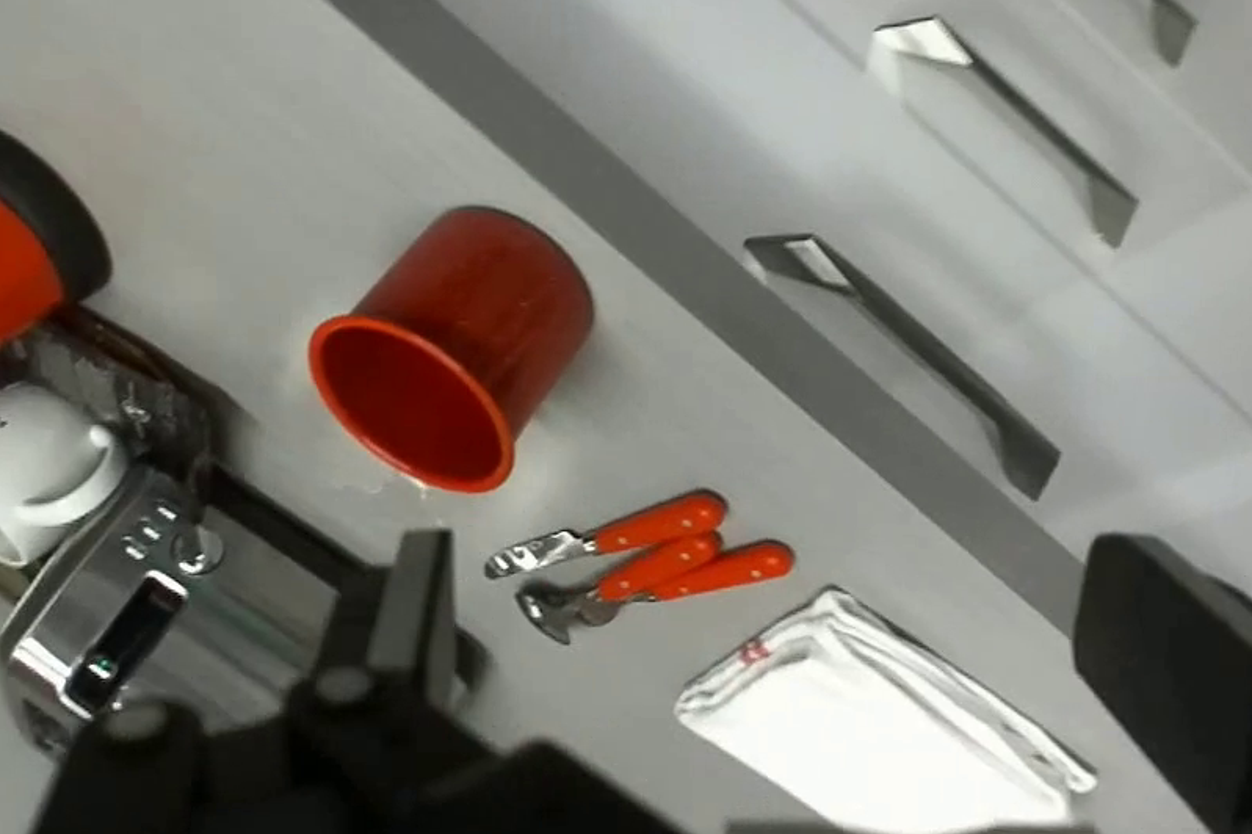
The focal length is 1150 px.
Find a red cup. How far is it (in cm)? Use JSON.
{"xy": [503, 342], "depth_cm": 42.5}
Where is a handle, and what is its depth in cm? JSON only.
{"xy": [922, 41], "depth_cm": 50.6}
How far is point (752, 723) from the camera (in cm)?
61.8
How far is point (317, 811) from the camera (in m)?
0.110
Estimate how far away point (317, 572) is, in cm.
75.3
